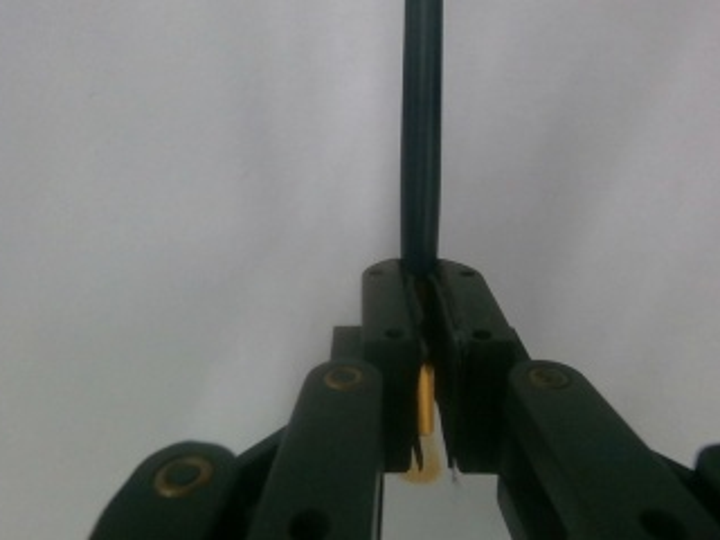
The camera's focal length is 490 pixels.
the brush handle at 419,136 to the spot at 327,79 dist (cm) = 7.0
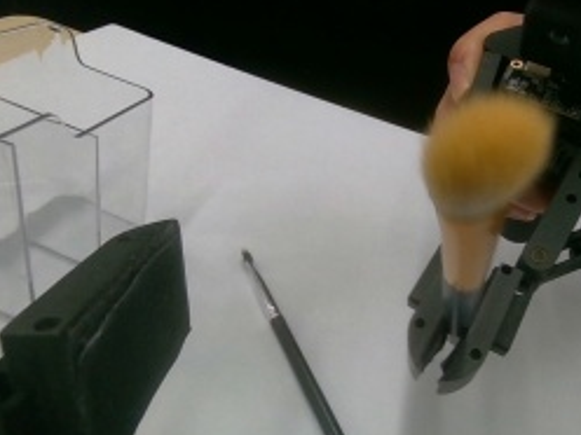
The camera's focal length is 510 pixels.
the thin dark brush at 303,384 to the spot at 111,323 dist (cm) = 17.6
